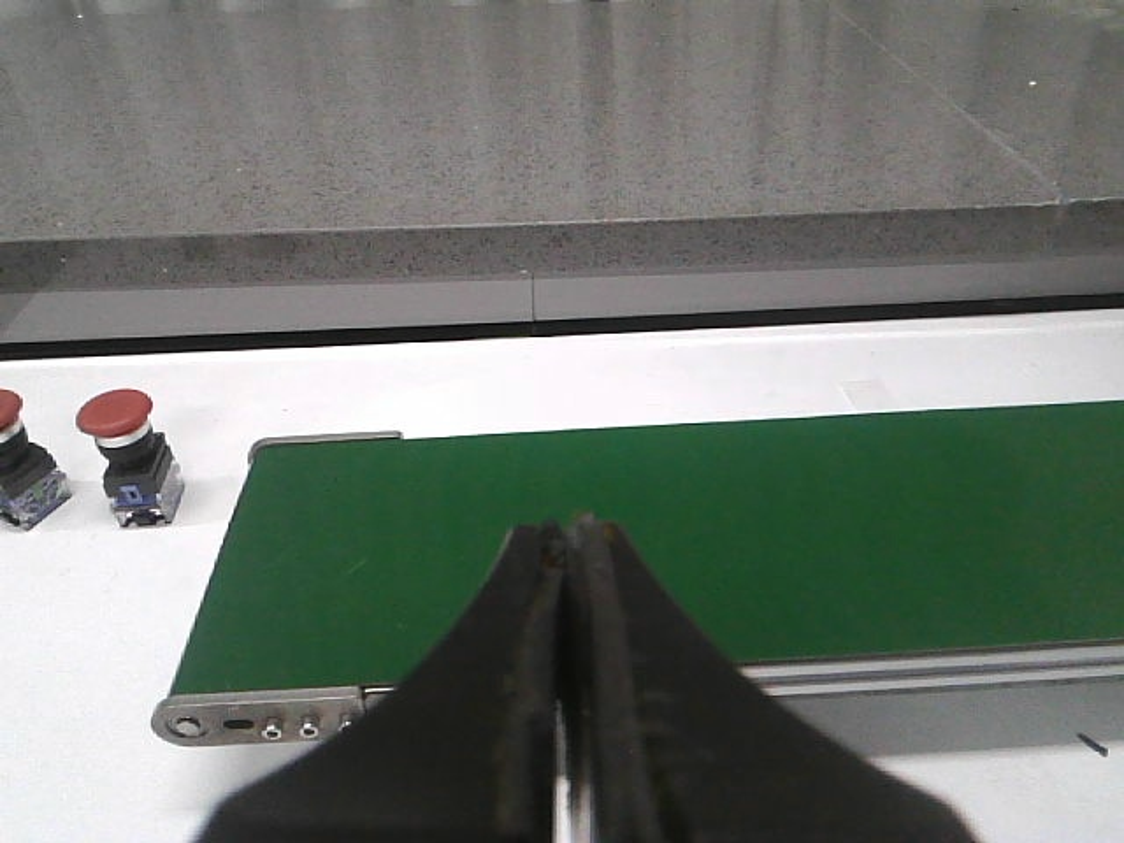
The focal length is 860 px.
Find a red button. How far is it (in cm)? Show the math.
Location: (115, 413)
Edges: (78, 414), (148, 414)
Span in the image = 148 - 78 = 70 px
True span ≈ 3.7 cm
Distance from the camera = focal length * true span / span in the image = 860 * 3.7 / 70 = 45.5 cm
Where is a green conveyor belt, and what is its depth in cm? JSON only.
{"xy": [951, 527], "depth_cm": 39.8}
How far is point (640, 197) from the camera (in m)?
0.63
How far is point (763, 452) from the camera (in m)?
0.45
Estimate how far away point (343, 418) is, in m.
0.58
